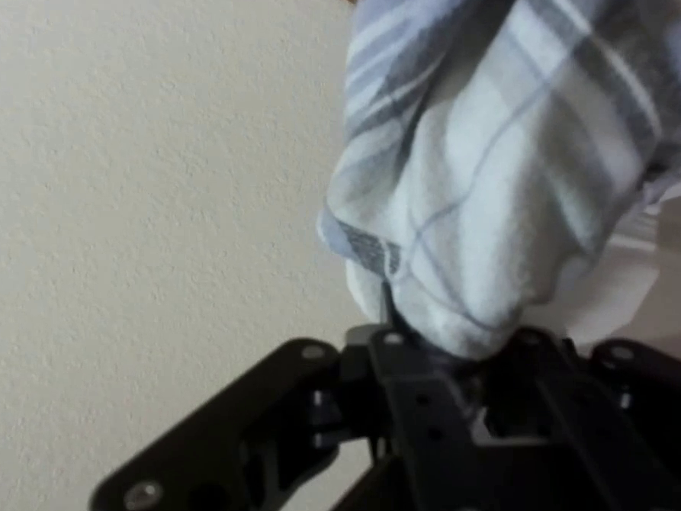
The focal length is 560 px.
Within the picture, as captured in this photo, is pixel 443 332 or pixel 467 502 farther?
pixel 443 332

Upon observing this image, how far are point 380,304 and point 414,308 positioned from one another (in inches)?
0.59

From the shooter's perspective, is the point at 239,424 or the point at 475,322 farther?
the point at 475,322

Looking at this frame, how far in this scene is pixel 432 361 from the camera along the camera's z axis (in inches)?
5.07

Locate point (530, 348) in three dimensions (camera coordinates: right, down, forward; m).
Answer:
(0.043, 0.021, 0.127)

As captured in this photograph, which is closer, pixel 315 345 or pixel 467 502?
pixel 467 502

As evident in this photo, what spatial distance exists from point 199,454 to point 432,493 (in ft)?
0.126

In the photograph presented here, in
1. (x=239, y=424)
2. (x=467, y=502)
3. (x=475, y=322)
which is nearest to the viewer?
(x=467, y=502)

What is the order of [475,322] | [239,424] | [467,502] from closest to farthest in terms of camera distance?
[467,502] → [239,424] → [475,322]

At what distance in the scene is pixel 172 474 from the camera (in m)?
0.085

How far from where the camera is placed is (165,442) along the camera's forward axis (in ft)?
0.304

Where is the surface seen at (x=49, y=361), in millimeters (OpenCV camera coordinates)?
(-288, 105, 549)

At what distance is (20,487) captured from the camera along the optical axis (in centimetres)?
52.5

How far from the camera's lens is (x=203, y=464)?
0.288 feet

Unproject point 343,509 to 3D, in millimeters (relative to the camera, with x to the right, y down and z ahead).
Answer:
(0, 38, 83)

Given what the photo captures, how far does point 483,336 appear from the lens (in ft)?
0.423

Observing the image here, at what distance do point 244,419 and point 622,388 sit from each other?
0.079 meters

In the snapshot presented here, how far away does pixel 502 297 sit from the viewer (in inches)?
4.89

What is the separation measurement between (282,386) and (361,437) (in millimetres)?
28

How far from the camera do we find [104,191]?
0.599 metres

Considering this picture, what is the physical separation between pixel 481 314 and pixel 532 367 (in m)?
0.016

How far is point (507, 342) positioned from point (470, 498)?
0.065 metres

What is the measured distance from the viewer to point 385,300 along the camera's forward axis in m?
0.146
